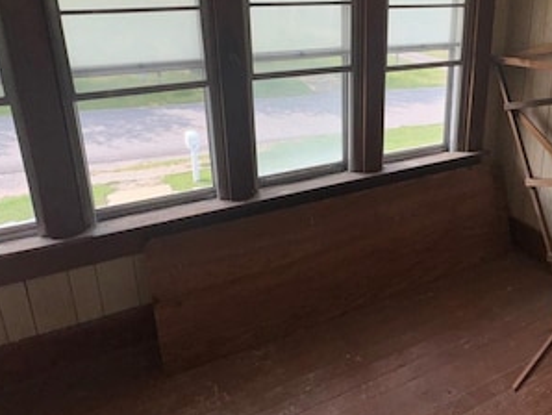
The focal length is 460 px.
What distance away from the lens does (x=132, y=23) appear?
6.72ft

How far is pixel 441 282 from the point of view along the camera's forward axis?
2.78 metres

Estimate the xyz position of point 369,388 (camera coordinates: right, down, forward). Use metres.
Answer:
(0.45, 0.79, 2.19)

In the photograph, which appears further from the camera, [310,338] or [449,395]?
[310,338]

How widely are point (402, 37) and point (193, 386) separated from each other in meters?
2.09

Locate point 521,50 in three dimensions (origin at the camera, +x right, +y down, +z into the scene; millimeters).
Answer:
(1525, -964, 2488)

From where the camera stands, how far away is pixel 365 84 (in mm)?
2438

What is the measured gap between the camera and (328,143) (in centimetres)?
264

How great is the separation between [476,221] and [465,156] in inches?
16.6

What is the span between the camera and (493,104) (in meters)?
2.77

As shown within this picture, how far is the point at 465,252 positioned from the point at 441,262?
0.65ft

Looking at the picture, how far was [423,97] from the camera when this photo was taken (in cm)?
274

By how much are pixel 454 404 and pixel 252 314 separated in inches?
40.3

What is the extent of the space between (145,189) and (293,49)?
102cm

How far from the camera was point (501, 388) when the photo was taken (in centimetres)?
209

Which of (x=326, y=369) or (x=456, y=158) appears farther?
(x=456, y=158)

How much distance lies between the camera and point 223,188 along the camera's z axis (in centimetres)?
245

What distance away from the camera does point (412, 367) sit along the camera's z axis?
2.26 meters

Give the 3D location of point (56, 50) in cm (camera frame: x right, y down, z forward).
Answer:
(-86, -66, 197)

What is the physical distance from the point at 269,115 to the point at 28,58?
106 centimetres

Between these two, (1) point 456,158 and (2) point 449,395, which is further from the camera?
(1) point 456,158
